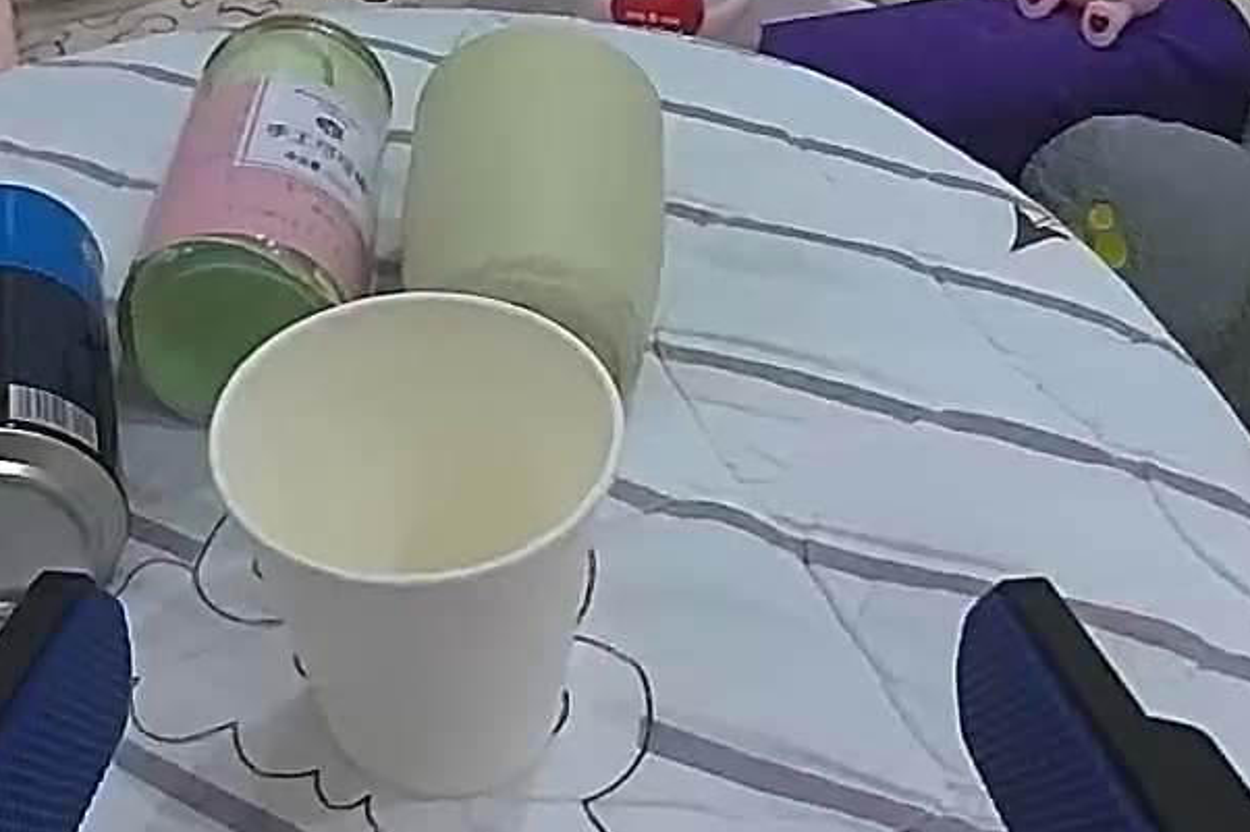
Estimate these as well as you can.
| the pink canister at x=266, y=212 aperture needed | 0.062 m. |
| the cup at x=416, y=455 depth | 0.256 m. |
